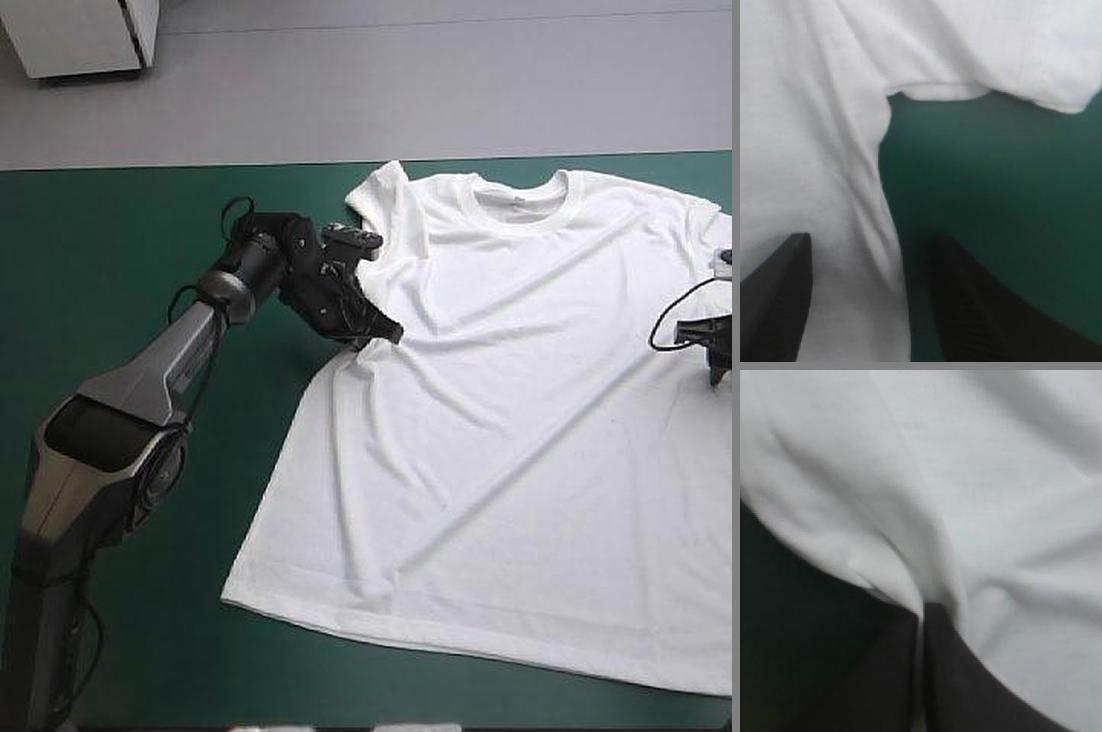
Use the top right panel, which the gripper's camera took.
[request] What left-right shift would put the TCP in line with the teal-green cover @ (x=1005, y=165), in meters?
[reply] right 0.044 meters
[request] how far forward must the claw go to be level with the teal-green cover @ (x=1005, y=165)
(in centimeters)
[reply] approximately 1.3 centimeters
